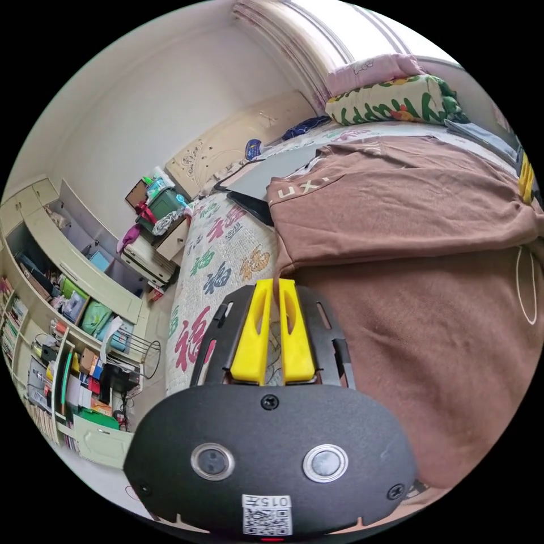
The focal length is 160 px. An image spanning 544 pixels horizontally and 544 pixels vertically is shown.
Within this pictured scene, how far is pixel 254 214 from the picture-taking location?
0.414 m

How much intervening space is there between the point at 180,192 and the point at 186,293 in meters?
1.915

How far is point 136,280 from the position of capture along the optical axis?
1.938 m

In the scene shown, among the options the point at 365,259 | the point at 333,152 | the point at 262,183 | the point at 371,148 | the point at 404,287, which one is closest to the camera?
the point at 404,287

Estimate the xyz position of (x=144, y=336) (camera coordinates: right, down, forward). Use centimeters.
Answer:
(-170.3, 76.5, 158.5)

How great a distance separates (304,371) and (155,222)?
2.016m

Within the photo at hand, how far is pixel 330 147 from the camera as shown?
0.412 meters

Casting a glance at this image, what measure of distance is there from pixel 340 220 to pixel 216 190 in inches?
55.39

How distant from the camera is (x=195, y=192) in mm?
1672

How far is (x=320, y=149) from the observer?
435 mm

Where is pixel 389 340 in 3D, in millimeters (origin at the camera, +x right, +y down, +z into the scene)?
(106, 58, 118)

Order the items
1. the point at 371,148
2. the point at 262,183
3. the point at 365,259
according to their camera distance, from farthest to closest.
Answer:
the point at 262,183 > the point at 371,148 > the point at 365,259

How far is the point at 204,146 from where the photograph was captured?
4.682 feet

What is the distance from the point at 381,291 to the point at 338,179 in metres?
0.257

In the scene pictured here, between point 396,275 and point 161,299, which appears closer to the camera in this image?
point 396,275

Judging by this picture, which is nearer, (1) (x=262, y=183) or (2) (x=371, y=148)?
(2) (x=371, y=148)

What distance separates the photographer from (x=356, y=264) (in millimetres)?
179

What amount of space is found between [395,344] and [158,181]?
2.221m

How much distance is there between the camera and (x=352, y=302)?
159 millimetres

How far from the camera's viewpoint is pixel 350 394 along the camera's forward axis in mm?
46

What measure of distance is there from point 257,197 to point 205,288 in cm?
33.9

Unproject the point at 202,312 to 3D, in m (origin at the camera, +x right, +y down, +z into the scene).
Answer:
(-0.146, 0.070, 0.298)

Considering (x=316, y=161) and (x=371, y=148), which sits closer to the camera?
(x=371, y=148)
